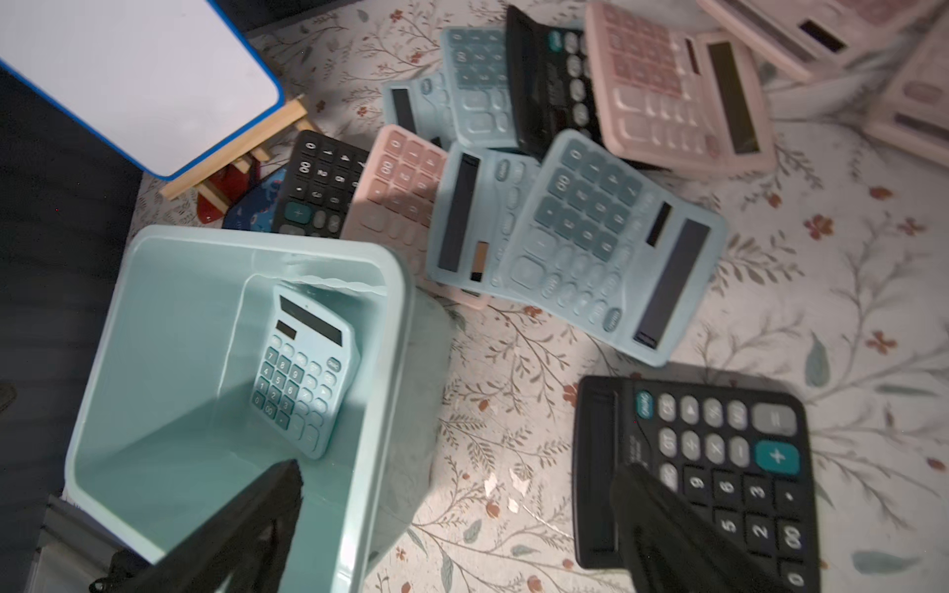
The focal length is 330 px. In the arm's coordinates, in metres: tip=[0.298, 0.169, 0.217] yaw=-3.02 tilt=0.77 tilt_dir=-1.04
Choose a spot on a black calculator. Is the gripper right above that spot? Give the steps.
Black calculator: at (327, 163)
Spot straight below the gripper: (550, 411)
Gap right in the picture ≈ -0.200 m
Gap up in the picture ≈ 0.220 m
Picture right, in the arm's axes = (cos(yaw), sin(yaw)) = (cos(-3.02), sin(-3.02)) = (-0.993, -0.121)
Picture up, in the arm's axes = (-sin(yaw), cos(yaw)) = (0.121, -0.993)
Move = gap right · picture right + gap up · picture up = -0.200 · (-0.993, -0.121) + 0.220 · (0.121, -0.993) = (0.225, -0.194) m
New position = tip + move = (0.298, 0.169) + (0.225, -0.194) = (0.523, -0.025) m
Length of the move = √(0.225² + (-0.194)²) = 0.297 m
Lined up (within 0.02 m)? 0.297 ≥ 0.02, so no
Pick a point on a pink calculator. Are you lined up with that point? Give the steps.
Pink calculator: at (677, 87)
Spot straight below the gripper: (550, 411)
Gap right in the picture ≈ 0.110 m
Gap up in the picture ≈ 0.225 m
Picture right, in the arm's axes = (cos(yaw), sin(yaw)) = (cos(-3.02), sin(-3.02)) = (-0.993, -0.121)
Picture up, in the arm's axes = (-sin(yaw), cos(yaw)) = (0.121, -0.993)
Move = gap right · picture right + gap up · picture up = 0.110 · (-0.993, -0.121) + 0.225 · (0.121, -0.993) = (-0.082, -0.237) m
New position = tip + move = (0.298, 0.169) + (-0.082, -0.237) = (0.216, -0.068) m
Length of the move = √((-0.082)² + (-0.237)²) = 0.251 m
Lined up (within 0.02 m)? 0.251 ≥ 0.02, so no
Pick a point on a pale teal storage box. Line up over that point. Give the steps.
Pale teal storage box: at (169, 445)
Spot straight below the gripper: (550, 411)
Gap right in the picture ≈ -0.349 m
Gap up in the picture ≈ -0.038 m
Picture right, in the arm's axes = (cos(yaw), sin(yaw)) = (cos(-3.02), sin(-3.02)) = (-0.993, -0.121)
Picture up, in the arm's axes = (-sin(yaw), cos(yaw)) = (0.121, -0.993)
Move = gap right · picture right + gap up · picture up = -0.349 · (-0.993, -0.121) + (-0.038) · (0.121, -0.993) = (0.342, 0.080) m
New position = tip + move = (0.298, 0.169) + (0.342, 0.080) = (0.640, 0.249) m
Length of the move = √(0.342² + 0.080²) = 0.351 m
Lined up already (within 0.02 m)? 0.351 ≥ 0.02, so no
